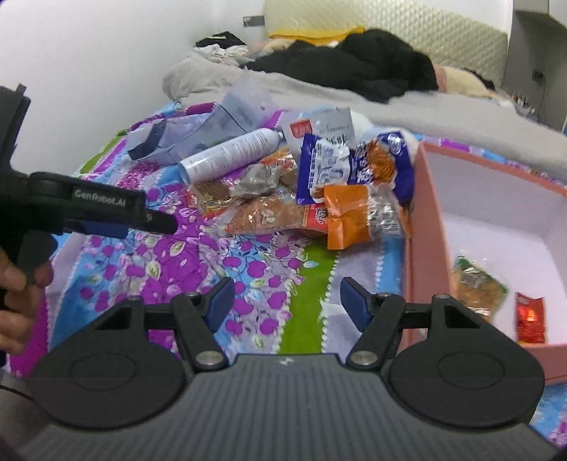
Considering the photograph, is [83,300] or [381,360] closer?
[381,360]

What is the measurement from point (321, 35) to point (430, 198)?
5.366ft

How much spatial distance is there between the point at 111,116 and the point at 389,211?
4.537 ft

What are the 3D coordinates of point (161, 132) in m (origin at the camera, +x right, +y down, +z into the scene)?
(-0.270, -0.185, 0.493)

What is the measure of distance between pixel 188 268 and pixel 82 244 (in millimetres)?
176

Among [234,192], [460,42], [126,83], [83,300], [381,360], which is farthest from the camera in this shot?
[460,42]

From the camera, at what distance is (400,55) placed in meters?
0.714

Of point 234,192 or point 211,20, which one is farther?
point 211,20

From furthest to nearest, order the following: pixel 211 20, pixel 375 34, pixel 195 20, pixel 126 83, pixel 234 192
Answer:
pixel 211 20 → pixel 195 20 → pixel 126 83 → pixel 375 34 → pixel 234 192

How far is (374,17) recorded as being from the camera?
1319 mm

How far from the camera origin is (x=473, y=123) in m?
0.553

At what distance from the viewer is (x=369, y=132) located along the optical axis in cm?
41.1

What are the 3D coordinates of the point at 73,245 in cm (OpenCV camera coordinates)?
(-30.9, 3.8, 28.3)

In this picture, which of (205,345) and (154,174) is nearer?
(205,345)

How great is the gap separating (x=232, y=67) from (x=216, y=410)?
2.971ft

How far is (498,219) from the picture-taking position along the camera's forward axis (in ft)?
1.183

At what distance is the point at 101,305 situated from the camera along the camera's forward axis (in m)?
0.261

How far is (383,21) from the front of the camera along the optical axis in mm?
1320

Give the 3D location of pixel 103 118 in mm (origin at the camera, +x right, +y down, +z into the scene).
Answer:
(-932, -508, 1016)

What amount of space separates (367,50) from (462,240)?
0.733 m

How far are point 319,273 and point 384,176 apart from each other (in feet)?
0.582

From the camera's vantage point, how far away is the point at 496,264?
30.5 centimetres

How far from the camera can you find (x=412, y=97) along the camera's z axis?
72.1 centimetres
